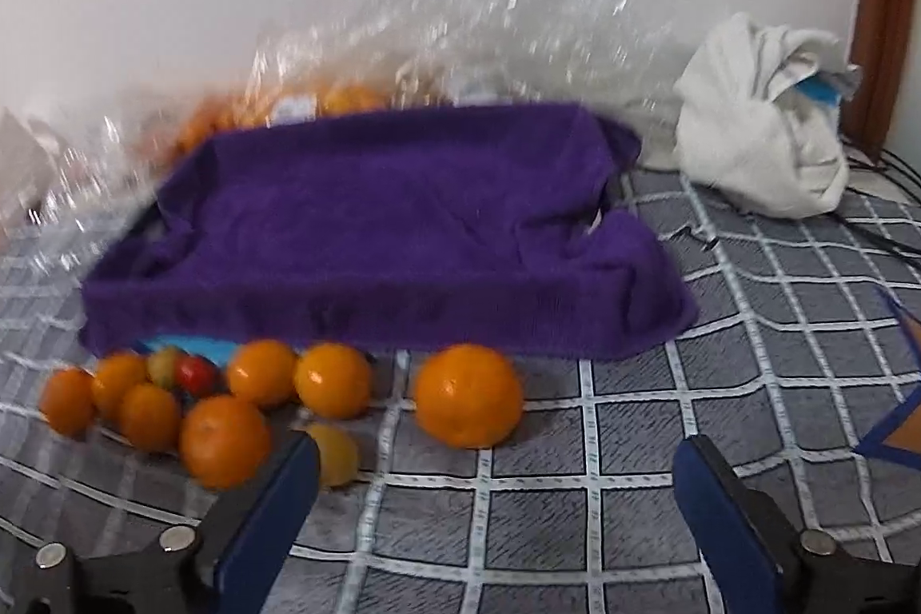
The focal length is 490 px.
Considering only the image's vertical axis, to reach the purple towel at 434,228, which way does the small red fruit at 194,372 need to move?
up
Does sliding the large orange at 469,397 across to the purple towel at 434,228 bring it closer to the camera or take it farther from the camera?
farther
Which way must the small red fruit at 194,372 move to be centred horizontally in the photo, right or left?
right
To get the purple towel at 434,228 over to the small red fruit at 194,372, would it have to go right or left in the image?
left
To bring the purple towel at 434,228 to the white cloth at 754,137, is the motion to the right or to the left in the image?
right
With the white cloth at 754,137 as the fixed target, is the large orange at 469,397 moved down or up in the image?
up
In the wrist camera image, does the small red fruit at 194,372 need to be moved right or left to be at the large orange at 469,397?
right
